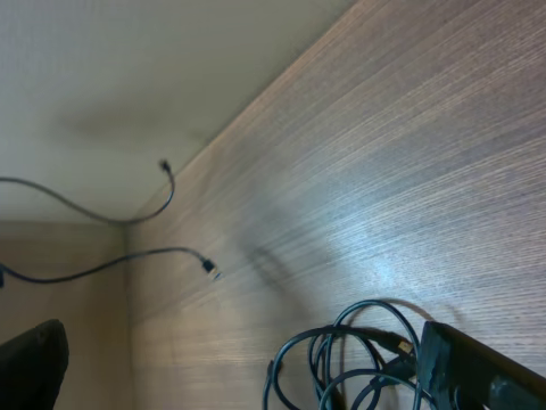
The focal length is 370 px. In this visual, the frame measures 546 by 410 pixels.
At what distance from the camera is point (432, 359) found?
0.09 meters

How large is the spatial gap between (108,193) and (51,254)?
0.26 metres

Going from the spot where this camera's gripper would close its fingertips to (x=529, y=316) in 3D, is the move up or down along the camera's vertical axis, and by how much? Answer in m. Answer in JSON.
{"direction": "down", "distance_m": 0.048}

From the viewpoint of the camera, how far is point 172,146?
668 mm

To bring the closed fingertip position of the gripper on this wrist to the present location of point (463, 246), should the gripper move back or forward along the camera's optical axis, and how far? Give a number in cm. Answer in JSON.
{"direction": "forward", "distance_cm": 22.9}

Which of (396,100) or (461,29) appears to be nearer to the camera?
(461,29)

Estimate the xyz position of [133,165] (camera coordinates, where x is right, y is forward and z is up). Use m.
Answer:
(-0.274, 0.707, 0.077)

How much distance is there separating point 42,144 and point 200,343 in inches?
17.18

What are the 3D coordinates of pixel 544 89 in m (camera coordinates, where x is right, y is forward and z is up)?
(0.202, 0.286, 0.086)

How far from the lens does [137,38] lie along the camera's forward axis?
0.42m

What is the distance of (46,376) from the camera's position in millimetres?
81

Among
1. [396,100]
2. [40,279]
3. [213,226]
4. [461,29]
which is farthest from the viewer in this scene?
[40,279]

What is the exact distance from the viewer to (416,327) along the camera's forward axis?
0.35 meters

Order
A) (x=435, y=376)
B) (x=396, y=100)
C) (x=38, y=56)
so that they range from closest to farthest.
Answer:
(x=435, y=376)
(x=396, y=100)
(x=38, y=56)

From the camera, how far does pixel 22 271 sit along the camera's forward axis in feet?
2.77

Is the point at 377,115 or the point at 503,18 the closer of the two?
the point at 503,18

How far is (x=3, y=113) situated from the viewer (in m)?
0.49

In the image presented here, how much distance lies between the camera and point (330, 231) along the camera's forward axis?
0.44 m

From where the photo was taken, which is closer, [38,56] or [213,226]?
[38,56]

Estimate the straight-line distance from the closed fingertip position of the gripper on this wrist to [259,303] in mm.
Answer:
451

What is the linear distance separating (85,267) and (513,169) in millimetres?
944

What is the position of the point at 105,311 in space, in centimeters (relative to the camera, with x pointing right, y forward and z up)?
(-43.2, 92.1, -27.4)

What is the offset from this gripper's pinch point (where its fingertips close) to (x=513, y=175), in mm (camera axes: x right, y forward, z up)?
(194, 203, 57)

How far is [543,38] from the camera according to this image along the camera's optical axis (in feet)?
0.95

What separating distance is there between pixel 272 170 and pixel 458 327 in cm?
30.1

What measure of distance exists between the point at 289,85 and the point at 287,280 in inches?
10.38

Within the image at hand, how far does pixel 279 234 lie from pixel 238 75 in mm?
231
